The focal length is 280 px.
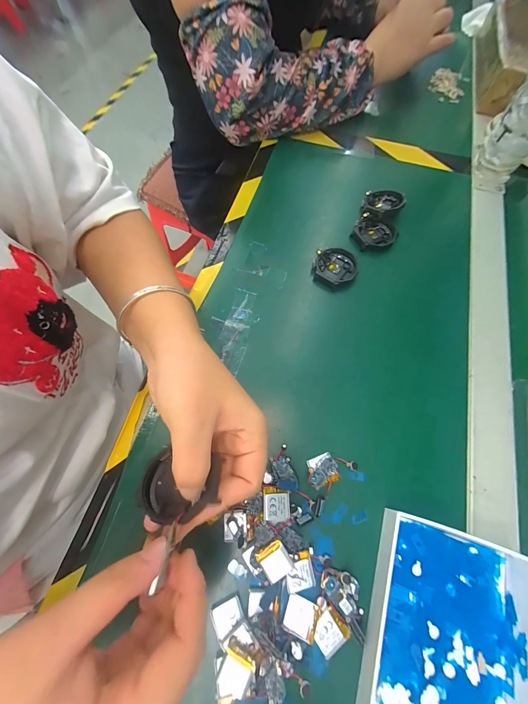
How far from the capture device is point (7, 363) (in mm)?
173

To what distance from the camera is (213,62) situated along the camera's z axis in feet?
1.124

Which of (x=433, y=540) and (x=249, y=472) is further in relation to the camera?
(x=433, y=540)

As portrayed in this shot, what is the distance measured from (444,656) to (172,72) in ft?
2.594

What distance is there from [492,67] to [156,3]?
1.657ft

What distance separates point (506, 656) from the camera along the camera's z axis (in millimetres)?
184

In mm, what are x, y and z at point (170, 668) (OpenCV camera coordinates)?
(-40, 138, 119)

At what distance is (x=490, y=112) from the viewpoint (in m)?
0.442

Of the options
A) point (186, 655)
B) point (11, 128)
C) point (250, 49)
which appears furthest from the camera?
point (250, 49)

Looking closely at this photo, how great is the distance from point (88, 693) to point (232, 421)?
0.124m

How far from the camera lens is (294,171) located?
451 millimetres

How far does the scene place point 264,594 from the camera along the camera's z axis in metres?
0.200

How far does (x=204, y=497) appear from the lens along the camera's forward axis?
165 mm

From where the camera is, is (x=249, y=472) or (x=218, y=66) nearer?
(x=249, y=472)

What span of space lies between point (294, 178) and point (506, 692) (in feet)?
1.954

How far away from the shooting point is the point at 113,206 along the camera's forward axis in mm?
250

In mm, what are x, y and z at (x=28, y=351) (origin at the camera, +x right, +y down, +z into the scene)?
(-153, 0, 185)

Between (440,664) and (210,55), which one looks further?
(210,55)

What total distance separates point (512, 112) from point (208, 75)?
0.367 meters

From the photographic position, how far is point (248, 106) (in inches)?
14.41

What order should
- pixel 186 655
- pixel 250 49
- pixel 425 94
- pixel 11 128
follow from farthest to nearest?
1. pixel 425 94
2. pixel 250 49
3. pixel 11 128
4. pixel 186 655

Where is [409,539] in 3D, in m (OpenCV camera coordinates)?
(0.116, 0.149, 0.214)

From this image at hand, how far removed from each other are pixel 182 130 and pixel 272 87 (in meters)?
0.287
